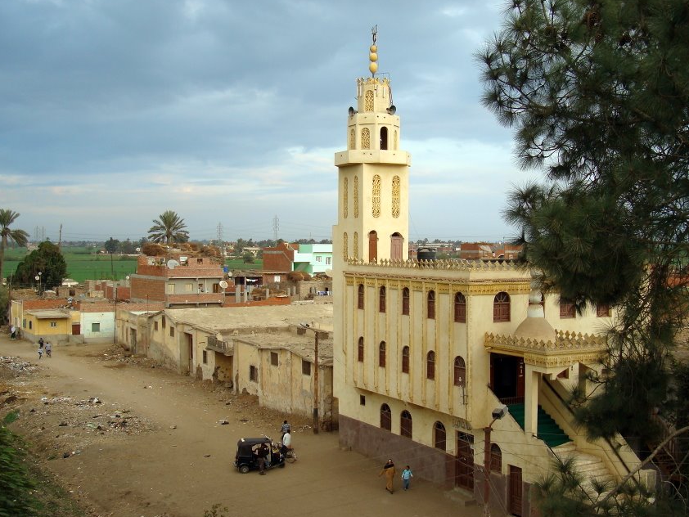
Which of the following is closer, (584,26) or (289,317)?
(584,26)

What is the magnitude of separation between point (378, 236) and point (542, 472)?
9.56 m

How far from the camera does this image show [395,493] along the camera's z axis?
20446 millimetres

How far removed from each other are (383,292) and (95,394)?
18.3 metres

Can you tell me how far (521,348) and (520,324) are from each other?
1353mm

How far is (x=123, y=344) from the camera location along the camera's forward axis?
49.9 m

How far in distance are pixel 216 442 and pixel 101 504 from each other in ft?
21.1

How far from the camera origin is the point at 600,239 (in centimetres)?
946

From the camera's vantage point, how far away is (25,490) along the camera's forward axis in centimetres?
1380

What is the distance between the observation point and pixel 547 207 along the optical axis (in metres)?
9.75

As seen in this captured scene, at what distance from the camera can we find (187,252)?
7512 centimetres

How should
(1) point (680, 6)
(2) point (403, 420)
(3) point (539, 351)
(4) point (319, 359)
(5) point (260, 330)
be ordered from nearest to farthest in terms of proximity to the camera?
(1) point (680, 6)
(3) point (539, 351)
(2) point (403, 420)
(4) point (319, 359)
(5) point (260, 330)

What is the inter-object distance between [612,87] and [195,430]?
22.0m

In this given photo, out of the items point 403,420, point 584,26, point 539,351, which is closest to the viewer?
point 584,26

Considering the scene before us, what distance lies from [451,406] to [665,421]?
7.25 m

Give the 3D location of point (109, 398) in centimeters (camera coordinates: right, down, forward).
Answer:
(-1072, 640, 3346)

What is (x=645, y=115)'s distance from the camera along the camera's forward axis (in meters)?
9.85

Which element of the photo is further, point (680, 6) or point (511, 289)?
point (511, 289)

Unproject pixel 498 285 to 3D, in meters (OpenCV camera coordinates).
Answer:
(4.06, 0.70, 19.12)

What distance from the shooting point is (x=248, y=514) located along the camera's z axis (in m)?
19.1

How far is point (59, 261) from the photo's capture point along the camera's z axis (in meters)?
75.7

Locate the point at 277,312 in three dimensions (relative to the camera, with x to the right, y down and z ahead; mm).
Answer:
(-4212, 3394, 46259)

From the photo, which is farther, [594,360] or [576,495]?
[594,360]
